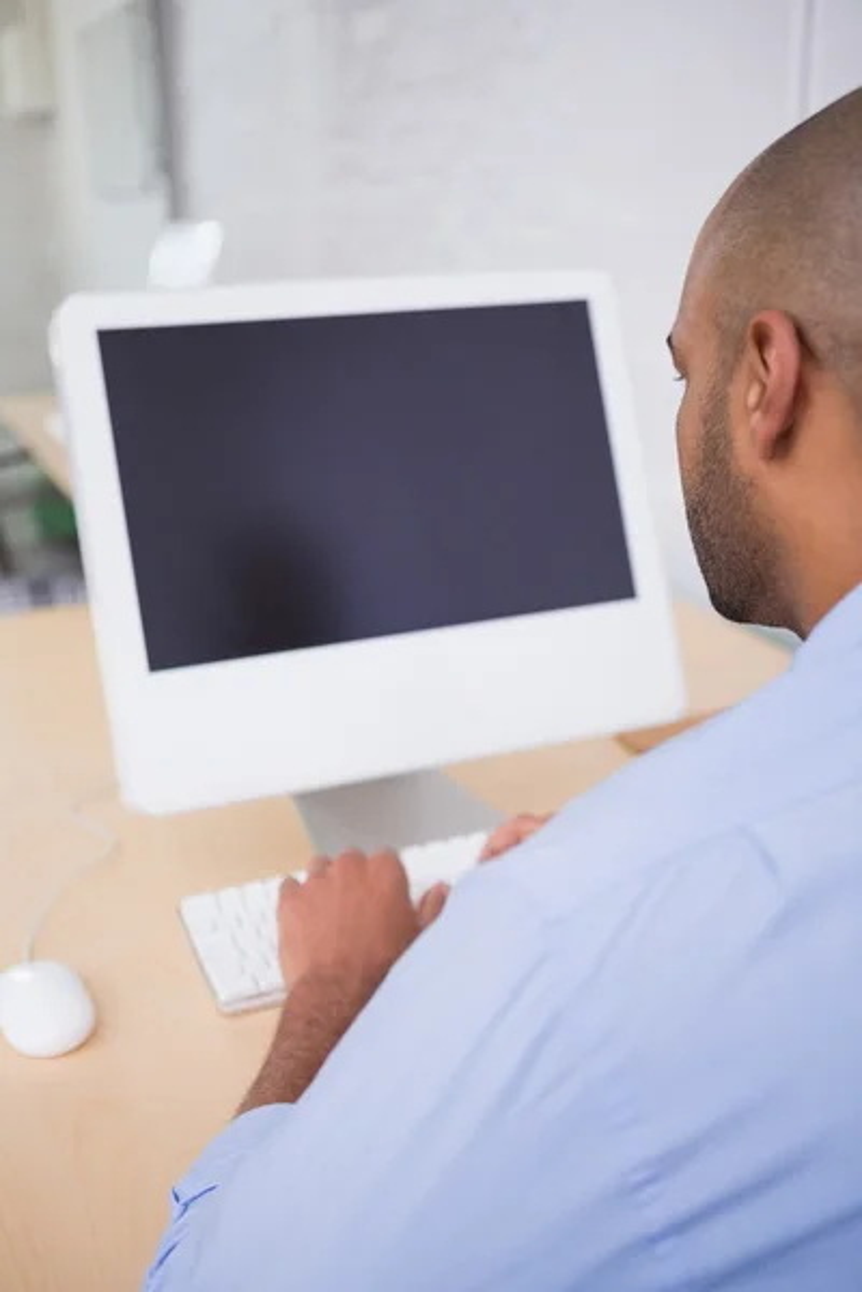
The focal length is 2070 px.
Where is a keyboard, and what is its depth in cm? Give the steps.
Pixel: (255, 924)
Opposite edges: (199, 961), (485, 838)
Span in pixels = sqrt((485 - 199)**2 + (961 - 838)**2) = 311 px
Real span ~ 23.7 cm
Distance = focal length * real span / span in pixels = 2070 * 23.7 / 311 = 157.7 cm
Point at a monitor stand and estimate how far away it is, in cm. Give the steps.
Pixel: (393, 812)
Opposite edges: (302, 819), (498, 812)
Span in pixels = sqrt((498 - 302)**2 + (819 - 812)**2) = 196 px
Real span ~ 16.4 cm
Distance = focal length * real span / span in pixels = 2070 * 16.4 / 196 = 173.2 cm
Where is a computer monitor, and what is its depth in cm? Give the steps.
Pixel: (358, 528)
Opposite edges: (82, 524), (656, 541)
Span in pixels = sqrt((656 - 82)**2 + (541 - 524)**2) = 574 px
Real span ~ 45.1 cm
Distance = focal length * real span / span in pixels = 2070 * 45.1 / 574 = 162.6 cm
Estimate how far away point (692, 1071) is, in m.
1.046
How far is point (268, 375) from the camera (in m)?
1.600
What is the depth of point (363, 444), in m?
1.627
